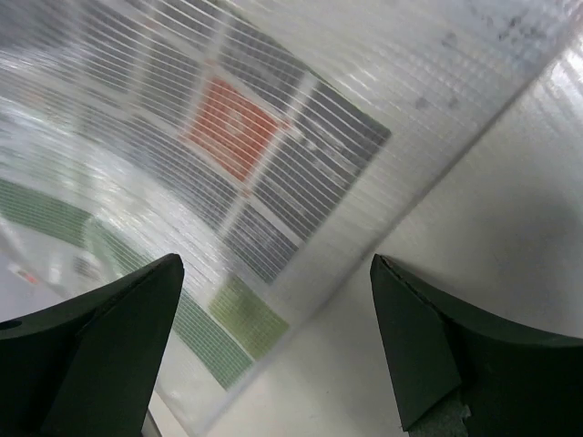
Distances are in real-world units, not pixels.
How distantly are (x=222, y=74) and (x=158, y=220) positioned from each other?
10.2cm

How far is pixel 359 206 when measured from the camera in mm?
146

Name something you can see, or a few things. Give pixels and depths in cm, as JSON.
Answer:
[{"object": "desk", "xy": [475, 209], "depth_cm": 12.2}]

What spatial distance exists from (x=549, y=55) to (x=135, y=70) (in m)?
0.203

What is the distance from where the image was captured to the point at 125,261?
25.6cm

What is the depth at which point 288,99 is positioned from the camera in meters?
0.155

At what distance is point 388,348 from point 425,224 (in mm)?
47

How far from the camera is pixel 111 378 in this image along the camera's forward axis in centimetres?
9.2

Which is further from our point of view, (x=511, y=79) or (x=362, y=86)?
(x=362, y=86)

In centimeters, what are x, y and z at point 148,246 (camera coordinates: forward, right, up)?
(23.6, -9.5, -1.5)

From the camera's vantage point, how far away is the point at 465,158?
4.75 inches

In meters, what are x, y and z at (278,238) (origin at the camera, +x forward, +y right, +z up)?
(0.173, -0.007, -0.007)

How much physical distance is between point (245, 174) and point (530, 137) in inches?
4.65

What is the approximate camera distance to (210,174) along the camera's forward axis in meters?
0.190

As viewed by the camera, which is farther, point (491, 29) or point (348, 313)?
point (348, 313)

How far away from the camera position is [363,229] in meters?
0.147

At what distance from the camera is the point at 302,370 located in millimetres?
182

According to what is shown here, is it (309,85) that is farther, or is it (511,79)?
(309,85)
